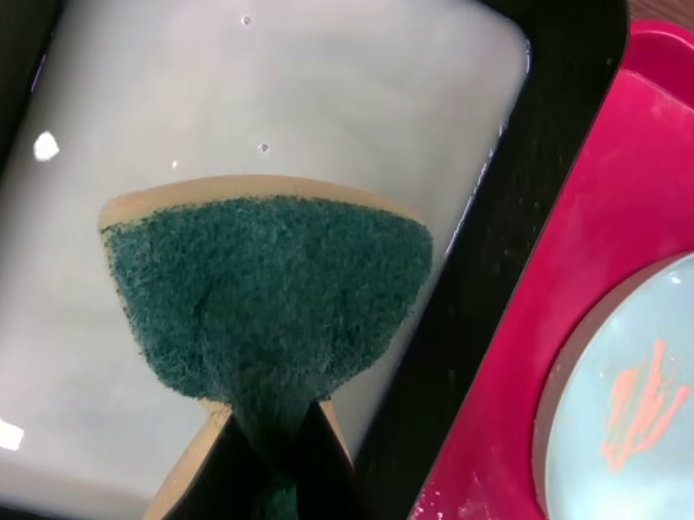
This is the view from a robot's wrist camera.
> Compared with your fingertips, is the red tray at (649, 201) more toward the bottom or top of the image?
Top
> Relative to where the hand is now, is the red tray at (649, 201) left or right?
Right
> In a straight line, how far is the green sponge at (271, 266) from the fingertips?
34mm
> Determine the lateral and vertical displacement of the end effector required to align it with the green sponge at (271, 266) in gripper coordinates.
1mm left, 32mm up
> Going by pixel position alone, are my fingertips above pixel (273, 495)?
Yes
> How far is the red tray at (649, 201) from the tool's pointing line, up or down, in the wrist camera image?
3mm up
